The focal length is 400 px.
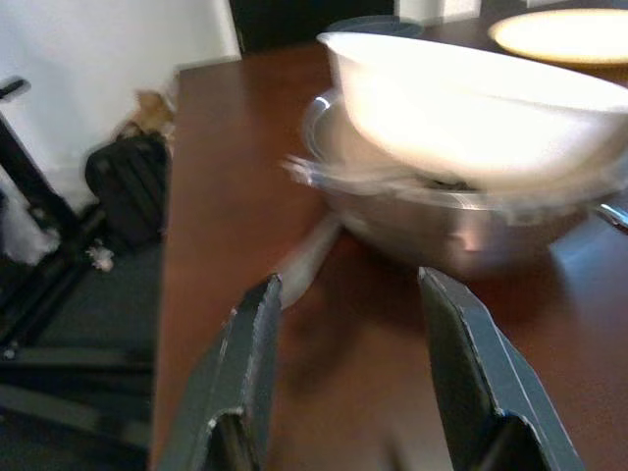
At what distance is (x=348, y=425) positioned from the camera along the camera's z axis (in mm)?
164

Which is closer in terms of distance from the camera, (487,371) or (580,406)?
(487,371)

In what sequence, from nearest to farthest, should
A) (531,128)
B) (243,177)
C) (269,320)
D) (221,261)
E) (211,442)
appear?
(211,442), (269,320), (531,128), (221,261), (243,177)

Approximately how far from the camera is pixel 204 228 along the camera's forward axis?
29.6 centimetres

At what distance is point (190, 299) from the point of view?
23.9cm

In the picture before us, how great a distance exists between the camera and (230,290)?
0.241 metres

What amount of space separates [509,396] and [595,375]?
142mm

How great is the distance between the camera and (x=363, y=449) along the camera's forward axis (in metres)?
0.156

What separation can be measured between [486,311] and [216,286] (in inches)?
7.48

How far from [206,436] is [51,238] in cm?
122.1

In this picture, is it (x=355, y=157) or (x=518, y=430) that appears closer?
(x=518, y=430)

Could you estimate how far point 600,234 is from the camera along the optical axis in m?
0.237

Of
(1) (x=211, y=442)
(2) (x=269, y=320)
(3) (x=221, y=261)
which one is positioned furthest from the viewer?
(3) (x=221, y=261)

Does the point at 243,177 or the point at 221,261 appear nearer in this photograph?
the point at 221,261

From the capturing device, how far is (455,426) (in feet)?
0.256

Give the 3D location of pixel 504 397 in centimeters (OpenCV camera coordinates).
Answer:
(3.1, 2.7, 6.5)

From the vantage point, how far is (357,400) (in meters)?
0.172

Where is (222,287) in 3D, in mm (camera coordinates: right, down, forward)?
(-58, 33, 243)

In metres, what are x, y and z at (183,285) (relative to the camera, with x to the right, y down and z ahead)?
(-0.084, 0.032, 0.250)

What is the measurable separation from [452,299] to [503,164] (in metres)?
0.112

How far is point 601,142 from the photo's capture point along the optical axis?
0.550 feet

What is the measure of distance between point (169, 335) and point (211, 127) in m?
0.292

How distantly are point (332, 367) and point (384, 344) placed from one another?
0.028m
